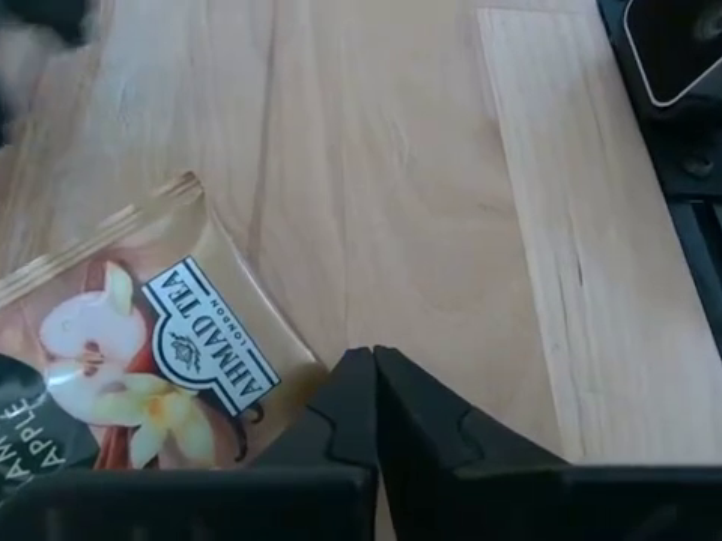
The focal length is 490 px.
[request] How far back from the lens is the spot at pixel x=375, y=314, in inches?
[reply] 5.2
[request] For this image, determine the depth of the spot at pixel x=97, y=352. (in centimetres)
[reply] 9.4
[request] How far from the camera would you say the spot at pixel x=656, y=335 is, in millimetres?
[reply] 145
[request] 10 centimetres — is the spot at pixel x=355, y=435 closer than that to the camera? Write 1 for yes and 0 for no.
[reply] 1
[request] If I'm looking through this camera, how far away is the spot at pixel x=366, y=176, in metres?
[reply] 0.147
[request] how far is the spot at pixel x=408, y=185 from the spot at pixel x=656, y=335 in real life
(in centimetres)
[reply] 8.3
